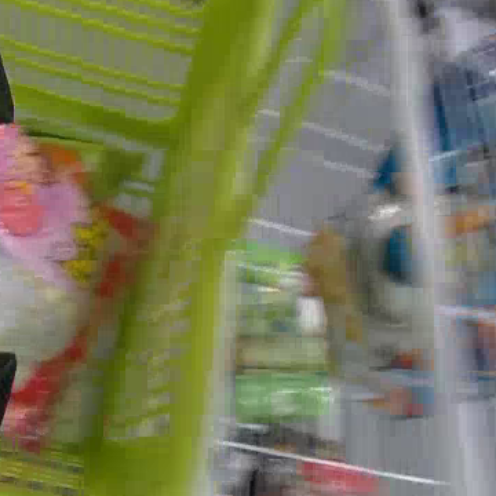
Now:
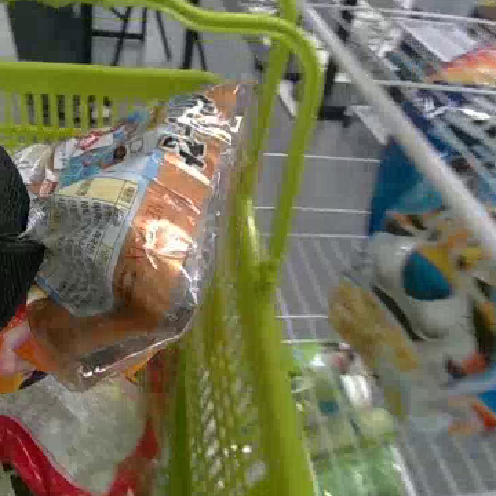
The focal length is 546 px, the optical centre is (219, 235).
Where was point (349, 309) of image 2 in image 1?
[320, 256]
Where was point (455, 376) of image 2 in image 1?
[387, 364]
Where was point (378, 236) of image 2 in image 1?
[375, 194]
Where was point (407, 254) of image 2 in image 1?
[390, 225]
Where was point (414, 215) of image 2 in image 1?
hidden
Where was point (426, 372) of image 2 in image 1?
[366, 350]
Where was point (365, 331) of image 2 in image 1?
[328, 286]
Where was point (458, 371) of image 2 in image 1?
[393, 360]
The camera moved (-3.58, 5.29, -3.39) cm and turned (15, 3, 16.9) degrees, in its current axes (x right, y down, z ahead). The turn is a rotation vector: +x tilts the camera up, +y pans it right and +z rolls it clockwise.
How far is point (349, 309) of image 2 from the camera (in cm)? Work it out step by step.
Match in image 1: (320, 256)
Lens distortion: small
With the camera's turn undone = (320, 256) rotated by (-15, -3, -16.9) degrees = (317, 373)
Parallax in y = 373 - 309 = 64 px
Pixels from centre = 373 - 235 = 138 px
Depth = (focal length * move down - pixels from centre * move ahead) / parallax = (546 * 5.29 - 138 * (-3.39)) / 64 = (2888.34 - (-467.82)) / 64 = 3356.16 / 64 = 52.4 cm
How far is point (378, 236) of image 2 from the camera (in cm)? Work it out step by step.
Match in image 1: (375, 194)
Lens distortion: small
With the camera's turn undone = (375, 194) rotated by (-15, -3, -16.9) degrees = (348, 296)
Parallax in y = 296 - 236 = 60 px
Pixels from centre = 296 - 235 = 61 px
Depth = (focal length * move down - pixels from centre * move ahead) / parallax = (546 * 5.29 - 61 * (-3.39)) / 60 = (2888.34 - (-206.79)) / 60 = 3095.13 / 60 = 51.6 cm
